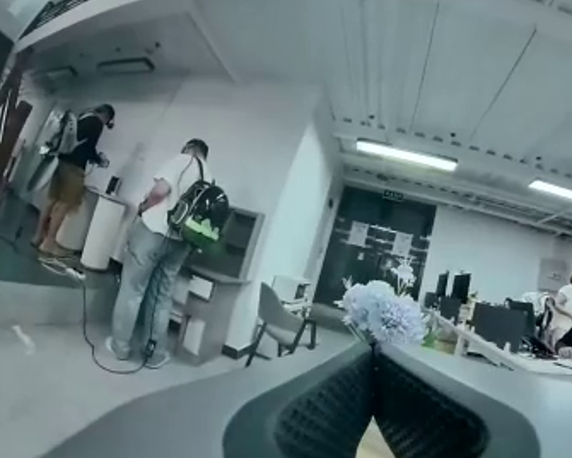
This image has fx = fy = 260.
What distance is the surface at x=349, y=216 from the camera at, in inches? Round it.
211 inches
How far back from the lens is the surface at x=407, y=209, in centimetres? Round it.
497 centimetres
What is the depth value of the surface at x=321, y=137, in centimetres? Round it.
348 centimetres
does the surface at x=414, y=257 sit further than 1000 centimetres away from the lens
no
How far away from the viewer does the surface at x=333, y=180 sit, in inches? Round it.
187 inches
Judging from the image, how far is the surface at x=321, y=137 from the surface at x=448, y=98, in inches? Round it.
69 inches
